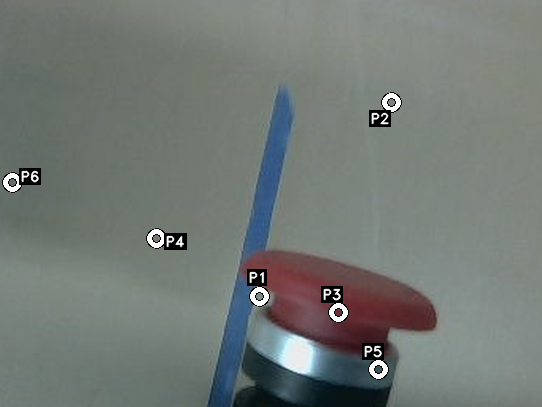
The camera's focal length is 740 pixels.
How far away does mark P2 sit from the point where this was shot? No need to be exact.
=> about 35 centimetres
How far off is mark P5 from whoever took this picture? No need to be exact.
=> about 14 centimetres
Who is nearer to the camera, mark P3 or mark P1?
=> mark P3
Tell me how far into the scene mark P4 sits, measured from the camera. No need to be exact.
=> about 33 centimetres
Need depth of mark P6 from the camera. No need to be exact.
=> about 33 centimetres
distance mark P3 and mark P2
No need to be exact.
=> about 23 centimetres
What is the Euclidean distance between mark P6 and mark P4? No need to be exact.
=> about 7 centimetres
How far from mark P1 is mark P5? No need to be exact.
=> about 19 centimetres
